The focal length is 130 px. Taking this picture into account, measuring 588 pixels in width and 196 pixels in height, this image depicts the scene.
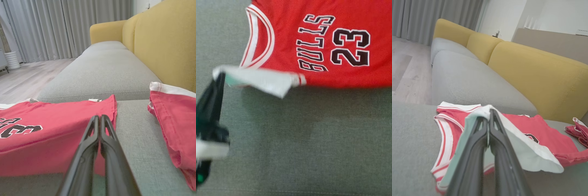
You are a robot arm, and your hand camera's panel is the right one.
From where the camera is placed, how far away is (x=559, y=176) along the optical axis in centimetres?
28.3

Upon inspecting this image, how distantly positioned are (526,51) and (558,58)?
1.005 ft

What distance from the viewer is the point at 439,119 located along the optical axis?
32.3 centimetres

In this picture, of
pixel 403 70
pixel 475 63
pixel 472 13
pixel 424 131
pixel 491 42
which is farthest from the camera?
pixel 472 13

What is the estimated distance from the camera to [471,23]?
10.887ft

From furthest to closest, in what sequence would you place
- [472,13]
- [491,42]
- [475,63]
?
[472,13]
[491,42]
[475,63]

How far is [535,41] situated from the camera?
144.9 centimetres

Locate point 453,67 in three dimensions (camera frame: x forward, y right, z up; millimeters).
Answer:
(893, -247, 206)

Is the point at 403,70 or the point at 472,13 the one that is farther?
the point at 472,13

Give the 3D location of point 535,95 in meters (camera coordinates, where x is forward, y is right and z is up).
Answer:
(0.905, 0.307, 0.015)

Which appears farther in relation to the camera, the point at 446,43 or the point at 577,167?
the point at 446,43

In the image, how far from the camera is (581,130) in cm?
47.2

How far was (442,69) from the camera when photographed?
873 millimetres

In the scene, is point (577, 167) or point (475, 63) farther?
point (475, 63)

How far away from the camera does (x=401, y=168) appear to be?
185mm

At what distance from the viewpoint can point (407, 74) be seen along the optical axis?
1365 millimetres

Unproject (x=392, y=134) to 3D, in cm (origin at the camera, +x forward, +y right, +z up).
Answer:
(23.4, -18.0, -6.6)

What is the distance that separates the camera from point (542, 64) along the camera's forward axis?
2.997ft

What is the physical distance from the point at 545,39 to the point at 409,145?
1455 millimetres

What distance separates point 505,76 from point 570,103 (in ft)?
2.085

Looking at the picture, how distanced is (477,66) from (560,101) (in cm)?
69.6

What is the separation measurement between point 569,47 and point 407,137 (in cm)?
126.1

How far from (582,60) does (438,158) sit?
1.135 metres
